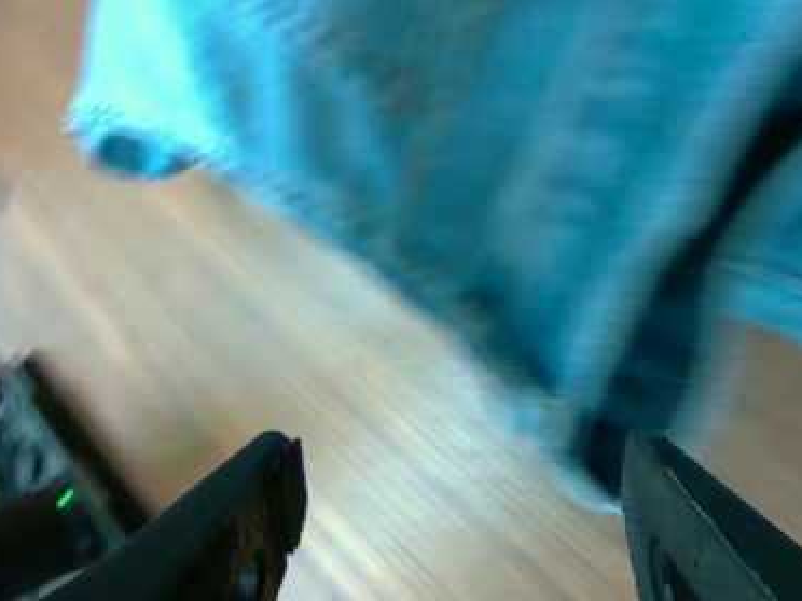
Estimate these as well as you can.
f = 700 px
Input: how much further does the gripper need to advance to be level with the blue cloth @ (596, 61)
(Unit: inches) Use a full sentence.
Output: In the pointing direction, the distance still to close between the jaws and the blue cloth @ (596, 61) is 5.0 inches.
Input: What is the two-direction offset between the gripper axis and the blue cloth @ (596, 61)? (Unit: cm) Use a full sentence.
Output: The alignment correction needed for the blue cloth @ (596, 61) in gripper coordinates is 3.7 centimeters right and 2.7 centimeters up.
